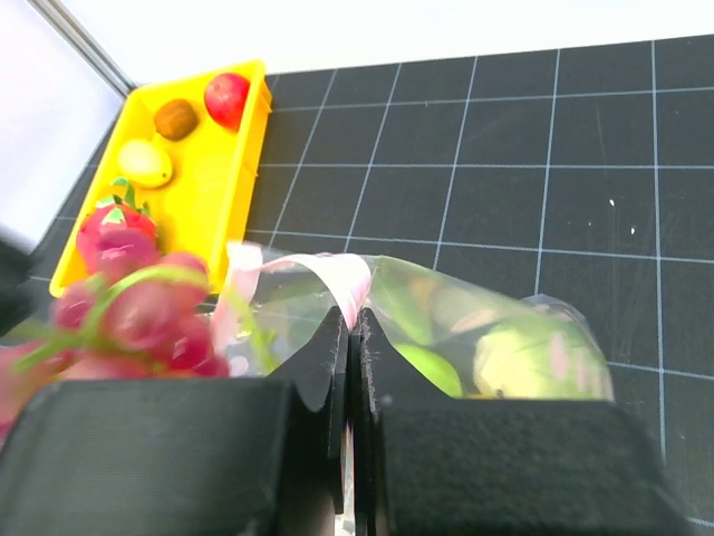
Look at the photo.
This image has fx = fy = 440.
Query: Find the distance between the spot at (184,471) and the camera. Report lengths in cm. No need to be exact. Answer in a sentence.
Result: Looking through the camera, the spot at (184,471) is about 3 centimeters away.
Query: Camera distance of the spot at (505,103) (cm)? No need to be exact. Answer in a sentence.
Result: In this image, the depth of the spot at (505,103) is roughly 55 centimeters.
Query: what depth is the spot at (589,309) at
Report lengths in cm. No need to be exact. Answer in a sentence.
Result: Along the camera's viewing axis, the spot at (589,309) is 41 centimeters out.
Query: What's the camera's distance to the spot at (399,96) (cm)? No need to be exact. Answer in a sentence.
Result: The camera is separated from the spot at (399,96) by 61 centimeters.
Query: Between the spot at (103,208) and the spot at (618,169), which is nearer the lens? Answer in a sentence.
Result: Looking at the spot at (618,169) and the spot at (103,208), what sits nearer the lens is the spot at (618,169).
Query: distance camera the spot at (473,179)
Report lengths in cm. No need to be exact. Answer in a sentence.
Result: Looking through the camera, the spot at (473,179) is about 51 centimeters away.
